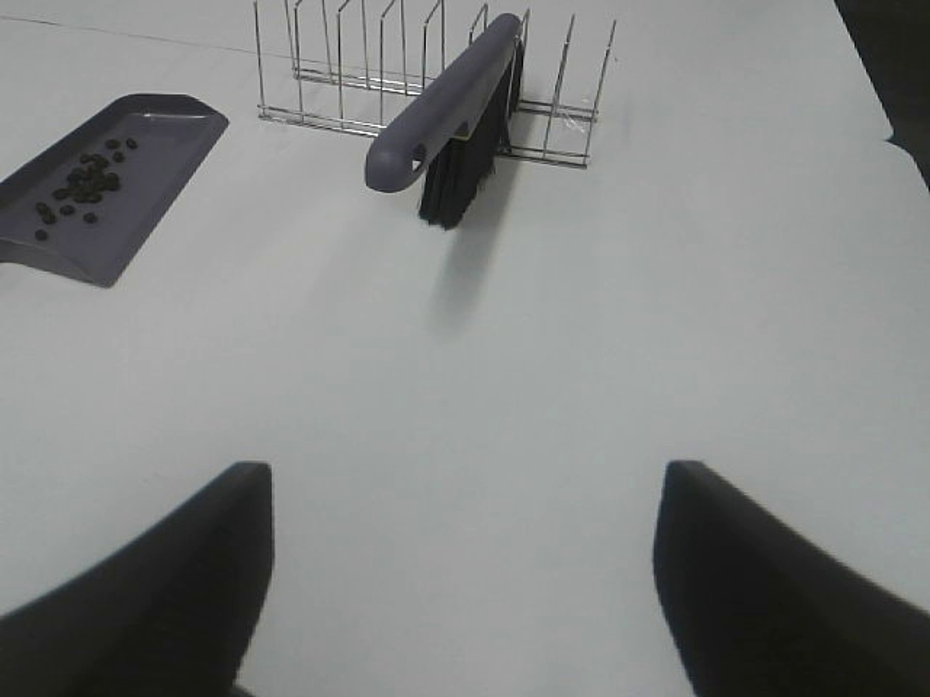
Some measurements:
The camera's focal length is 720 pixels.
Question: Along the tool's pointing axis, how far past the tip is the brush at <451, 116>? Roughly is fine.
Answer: 36 centimeters

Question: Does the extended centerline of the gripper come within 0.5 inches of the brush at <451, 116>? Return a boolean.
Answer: false

